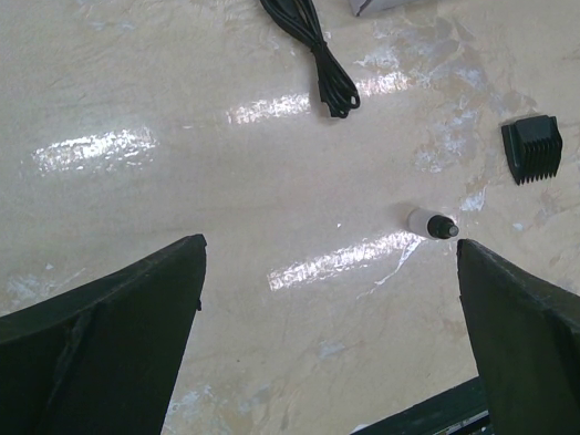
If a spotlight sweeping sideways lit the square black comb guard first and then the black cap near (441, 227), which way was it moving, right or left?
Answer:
Left
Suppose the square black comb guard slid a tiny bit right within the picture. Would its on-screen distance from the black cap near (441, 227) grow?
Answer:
Yes
